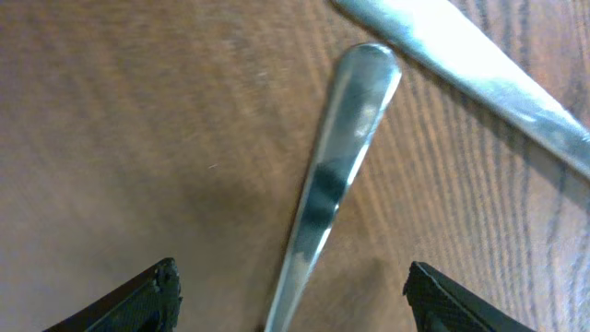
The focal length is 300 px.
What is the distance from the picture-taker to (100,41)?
0.104 meters

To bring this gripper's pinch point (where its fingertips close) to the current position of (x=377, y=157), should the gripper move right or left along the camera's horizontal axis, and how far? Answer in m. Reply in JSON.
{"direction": "right", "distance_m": 0.029}

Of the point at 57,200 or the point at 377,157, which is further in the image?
the point at 57,200

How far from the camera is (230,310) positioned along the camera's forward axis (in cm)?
13.2

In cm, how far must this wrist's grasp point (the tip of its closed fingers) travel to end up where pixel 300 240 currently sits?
2.2

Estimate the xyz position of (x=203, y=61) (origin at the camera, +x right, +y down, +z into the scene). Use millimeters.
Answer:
(-30, -35, 101)

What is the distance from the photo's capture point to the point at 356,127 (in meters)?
0.099

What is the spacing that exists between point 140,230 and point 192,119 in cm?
5.5

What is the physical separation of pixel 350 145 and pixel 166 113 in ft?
0.221

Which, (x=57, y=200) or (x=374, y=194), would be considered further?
(x=57, y=200)

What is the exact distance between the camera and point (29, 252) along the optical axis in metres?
0.140

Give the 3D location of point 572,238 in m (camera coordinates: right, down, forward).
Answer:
(0.095, 0.025, 0.100)

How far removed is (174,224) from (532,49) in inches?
5.37

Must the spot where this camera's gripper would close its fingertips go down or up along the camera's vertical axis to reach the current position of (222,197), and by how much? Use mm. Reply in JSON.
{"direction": "up", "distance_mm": 22}

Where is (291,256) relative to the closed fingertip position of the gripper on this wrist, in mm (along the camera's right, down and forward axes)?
(0, 2, 23)

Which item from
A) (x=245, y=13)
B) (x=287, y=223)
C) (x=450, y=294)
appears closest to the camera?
(x=450, y=294)

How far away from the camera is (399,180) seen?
10.3cm

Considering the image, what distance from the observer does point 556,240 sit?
101mm

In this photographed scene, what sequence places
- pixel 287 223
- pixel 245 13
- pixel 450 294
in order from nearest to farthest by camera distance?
1. pixel 450 294
2. pixel 245 13
3. pixel 287 223

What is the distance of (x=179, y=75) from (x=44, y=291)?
0.133 metres

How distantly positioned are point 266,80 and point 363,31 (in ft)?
0.111

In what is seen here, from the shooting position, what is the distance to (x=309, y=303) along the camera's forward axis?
12.4 centimetres

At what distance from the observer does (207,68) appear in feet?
0.333

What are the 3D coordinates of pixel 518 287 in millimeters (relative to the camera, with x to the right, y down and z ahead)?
(83, 45, 108)

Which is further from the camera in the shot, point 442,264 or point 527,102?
point 442,264

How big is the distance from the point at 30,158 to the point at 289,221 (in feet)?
0.366

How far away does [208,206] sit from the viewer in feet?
0.385
